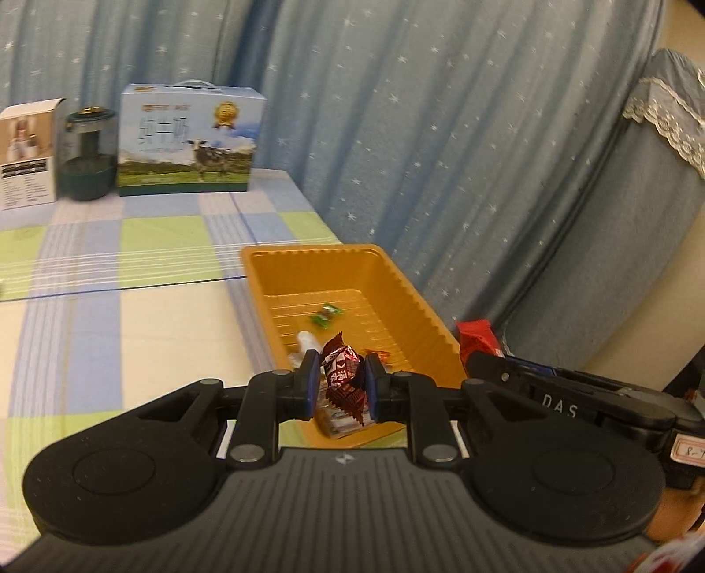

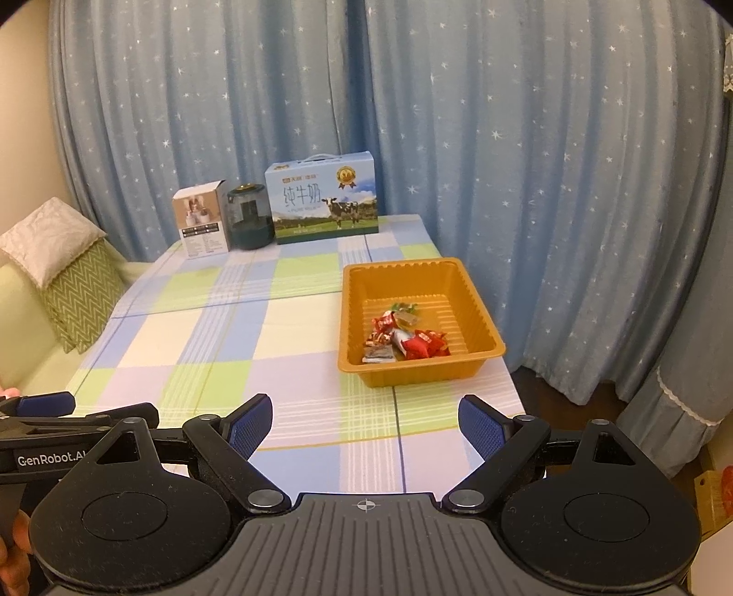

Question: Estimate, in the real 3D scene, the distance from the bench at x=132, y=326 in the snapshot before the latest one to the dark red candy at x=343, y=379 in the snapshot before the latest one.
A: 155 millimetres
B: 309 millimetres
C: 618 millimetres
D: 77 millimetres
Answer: B

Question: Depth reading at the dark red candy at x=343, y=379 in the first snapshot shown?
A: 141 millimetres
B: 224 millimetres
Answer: A

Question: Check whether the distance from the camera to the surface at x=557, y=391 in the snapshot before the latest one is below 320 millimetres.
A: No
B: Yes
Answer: B

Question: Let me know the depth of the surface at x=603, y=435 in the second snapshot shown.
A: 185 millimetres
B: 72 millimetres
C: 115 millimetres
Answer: B

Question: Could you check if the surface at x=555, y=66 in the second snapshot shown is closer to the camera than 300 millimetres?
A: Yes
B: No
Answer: B

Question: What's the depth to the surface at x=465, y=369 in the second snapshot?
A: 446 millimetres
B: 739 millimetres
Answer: A

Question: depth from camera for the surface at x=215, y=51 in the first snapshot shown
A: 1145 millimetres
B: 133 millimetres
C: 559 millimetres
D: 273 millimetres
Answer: C

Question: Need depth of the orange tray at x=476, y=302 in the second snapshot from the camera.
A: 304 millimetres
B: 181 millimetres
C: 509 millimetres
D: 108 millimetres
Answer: C

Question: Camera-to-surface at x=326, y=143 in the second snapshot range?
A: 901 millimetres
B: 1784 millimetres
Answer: A

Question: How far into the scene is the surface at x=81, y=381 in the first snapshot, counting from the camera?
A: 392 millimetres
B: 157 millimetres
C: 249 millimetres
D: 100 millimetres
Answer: C

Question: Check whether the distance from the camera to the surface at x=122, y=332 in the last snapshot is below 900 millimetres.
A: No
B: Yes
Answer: B

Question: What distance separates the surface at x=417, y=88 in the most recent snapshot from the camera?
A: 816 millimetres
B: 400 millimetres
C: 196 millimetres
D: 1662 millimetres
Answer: A

